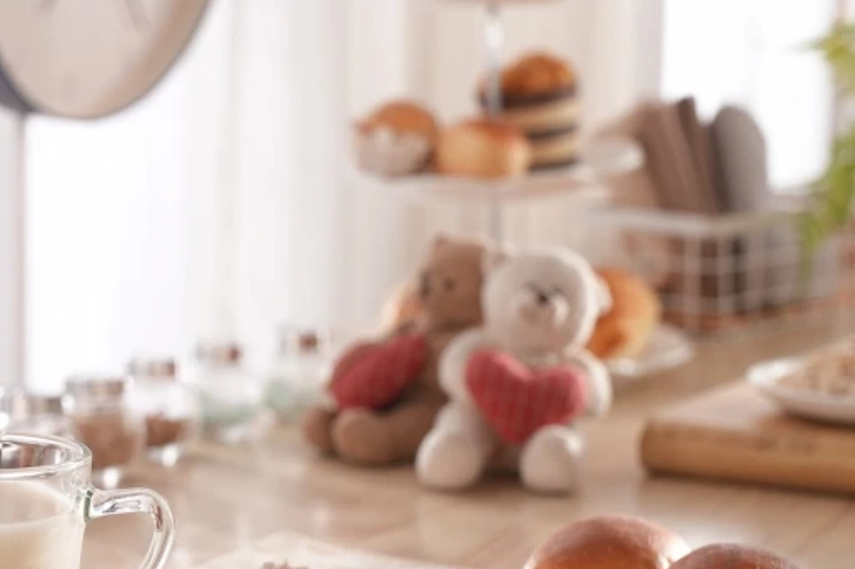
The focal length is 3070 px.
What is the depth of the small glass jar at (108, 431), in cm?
151.9
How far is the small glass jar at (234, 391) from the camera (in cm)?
167.3
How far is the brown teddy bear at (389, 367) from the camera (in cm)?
163.1
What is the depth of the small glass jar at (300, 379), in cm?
172.1
